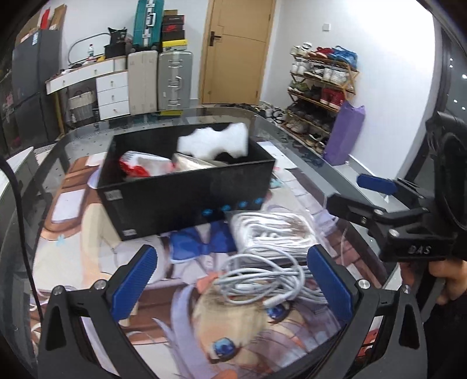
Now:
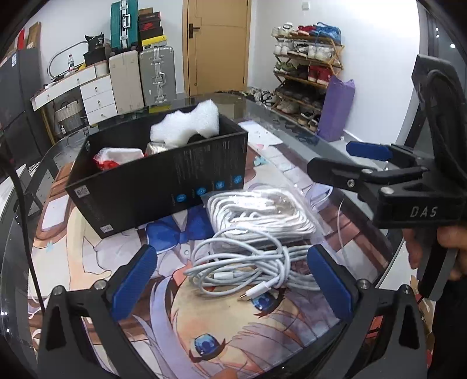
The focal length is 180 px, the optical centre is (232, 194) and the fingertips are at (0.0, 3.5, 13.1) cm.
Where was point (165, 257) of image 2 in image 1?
[188, 266]
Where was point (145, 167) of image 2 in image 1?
[179, 181]
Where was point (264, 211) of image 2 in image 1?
[282, 233]
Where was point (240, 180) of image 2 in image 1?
[260, 201]
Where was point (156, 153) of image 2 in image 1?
[192, 169]
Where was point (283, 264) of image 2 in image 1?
[298, 280]
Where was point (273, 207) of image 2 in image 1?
[289, 230]
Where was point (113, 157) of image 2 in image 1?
[142, 163]
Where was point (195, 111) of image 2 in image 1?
[226, 130]
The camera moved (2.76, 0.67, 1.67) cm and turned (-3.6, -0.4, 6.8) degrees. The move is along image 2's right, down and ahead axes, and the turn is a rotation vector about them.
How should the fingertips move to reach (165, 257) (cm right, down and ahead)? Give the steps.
In image 1: (188, 266)
Lens distortion: too large to triangulate
Depth ≈ 14.8 cm
Right of the camera ≈ -6.1 cm
Down from the camera ≈ 5.8 cm
Offset = (right, down, depth) - fingertips = (-6.1, 5.8, 14.8) - (0.0, 3.5, 13.1) = (-6.1, 2.3, 1.7) cm
If I closed now, would that point be between the fingertips? no
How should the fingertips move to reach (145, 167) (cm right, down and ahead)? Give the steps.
In image 1: (179, 181)
Lens distortion: too large to triangulate
Depth ≈ 13.5 cm
Right of the camera ≈ -7.3 cm
Down from the camera ≈ -2.2 cm
Offset = (right, down, depth) - fingertips = (-7.3, -2.2, 13.5) - (0.0, 3.5, 13.1) = (-7.3, -5.7, 0.4) cm
If I closed now, would that point be between the fingertips? no
